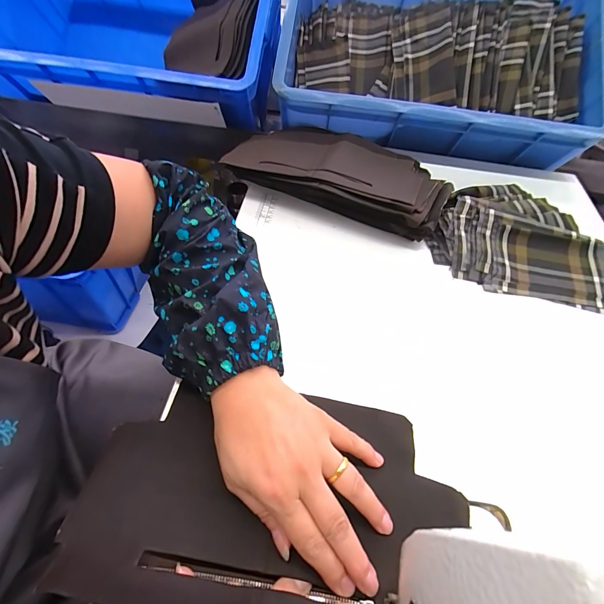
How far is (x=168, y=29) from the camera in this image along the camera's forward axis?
2.248 ft

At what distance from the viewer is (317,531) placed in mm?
206

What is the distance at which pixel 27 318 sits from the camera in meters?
0.257

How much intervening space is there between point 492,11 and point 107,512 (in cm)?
81.9

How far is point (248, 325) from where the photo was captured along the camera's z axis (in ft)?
0.815

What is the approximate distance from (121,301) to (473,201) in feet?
2.252

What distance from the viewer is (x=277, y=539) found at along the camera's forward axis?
8.53 inches

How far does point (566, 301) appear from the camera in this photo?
0.373 m

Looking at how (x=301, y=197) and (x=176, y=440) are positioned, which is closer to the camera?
(x=176, y=440)

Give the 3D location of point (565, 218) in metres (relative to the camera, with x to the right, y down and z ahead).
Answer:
(0.378, -0.119, 0.442)

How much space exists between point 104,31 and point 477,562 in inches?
40.25

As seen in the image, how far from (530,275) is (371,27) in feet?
1.672

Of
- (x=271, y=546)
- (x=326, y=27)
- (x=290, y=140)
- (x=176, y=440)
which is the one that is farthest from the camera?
(x=326, y=27)

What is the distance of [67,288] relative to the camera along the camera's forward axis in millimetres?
556

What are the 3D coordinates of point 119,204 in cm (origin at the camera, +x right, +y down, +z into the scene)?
(-15.5, -8.2, 26.1)

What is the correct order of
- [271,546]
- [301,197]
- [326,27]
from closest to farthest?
[271,546], [301,197], [326,27]

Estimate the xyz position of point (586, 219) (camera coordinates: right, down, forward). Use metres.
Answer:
(0.484, -0.140, 0.525)

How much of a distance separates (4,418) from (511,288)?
1.678 feet

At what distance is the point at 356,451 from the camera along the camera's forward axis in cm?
25.0

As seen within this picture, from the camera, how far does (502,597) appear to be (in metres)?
0.069

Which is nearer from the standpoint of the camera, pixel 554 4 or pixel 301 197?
pixel 301 197

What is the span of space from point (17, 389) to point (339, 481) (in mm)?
252

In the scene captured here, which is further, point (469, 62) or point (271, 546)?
point (469, 62)
